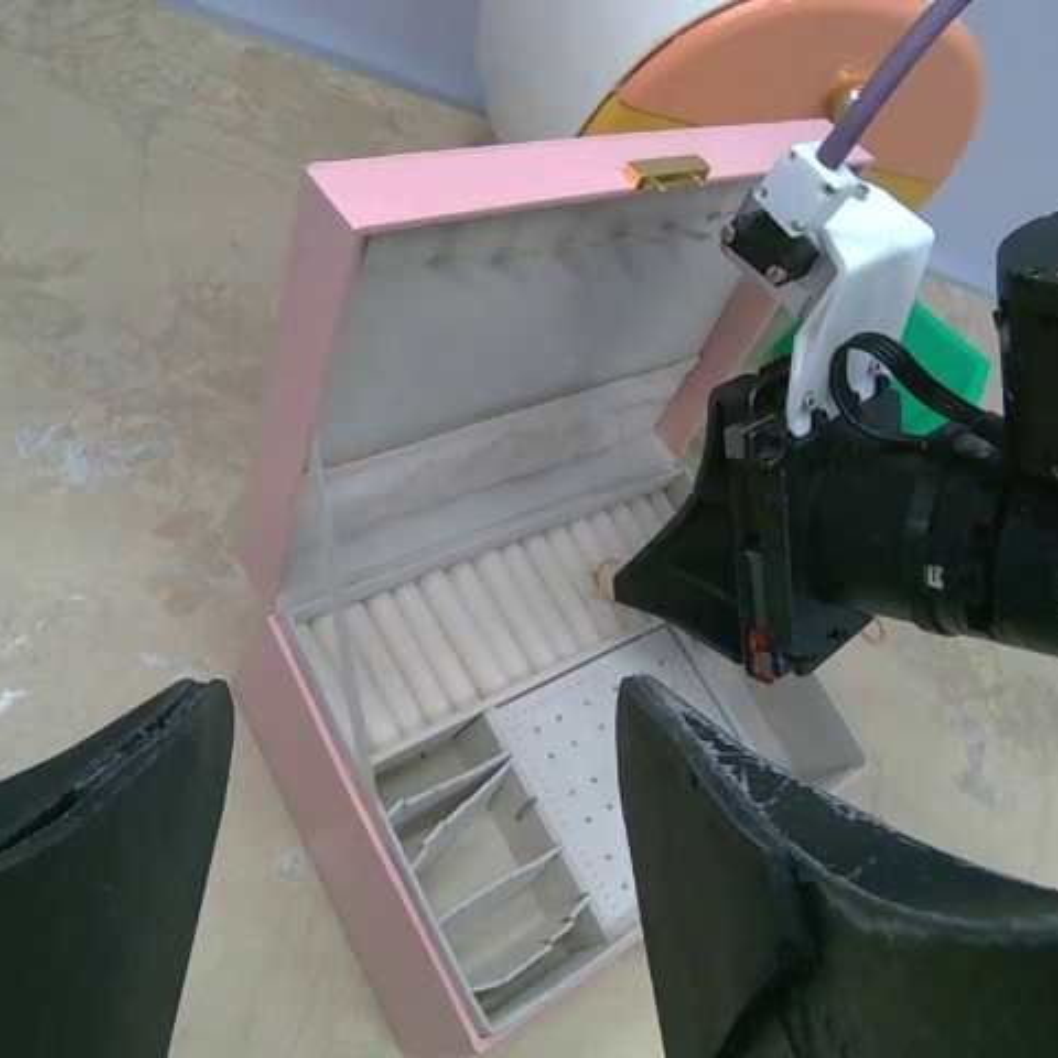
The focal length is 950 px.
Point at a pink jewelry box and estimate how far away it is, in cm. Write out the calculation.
Position in the image: (523, 314)
Edge pixels: (514, 145), (564, 988)
Size in pixels = √((564 - 514)² + (988 - 145)²) = 844 px
Physical size ≈ 27.9 cm
Distance from the camera = focal length × physical size / size in pixels = 950 × 27.9 / 844 = 31.4 cm
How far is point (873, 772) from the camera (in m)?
0.540
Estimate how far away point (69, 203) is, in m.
0.501
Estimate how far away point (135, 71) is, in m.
0.565
